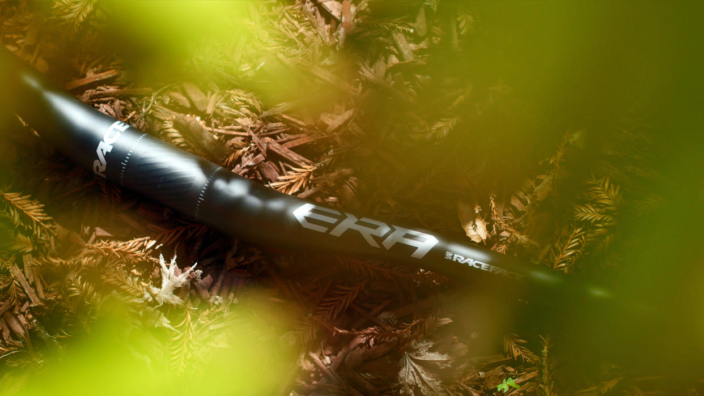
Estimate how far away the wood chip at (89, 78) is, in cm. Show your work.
Opposite edges: (65, 87), (119, 70)
Actual span ≈ 3.4 cm
Span in the image = √((119 − 65)² + (87 − 70)²) = 57 px
Focal length ≈ 1100 px
Depth = focal length × actual span ÷ span in the image = 1100 × 3.4 ÷ 57 = 65.6 cm
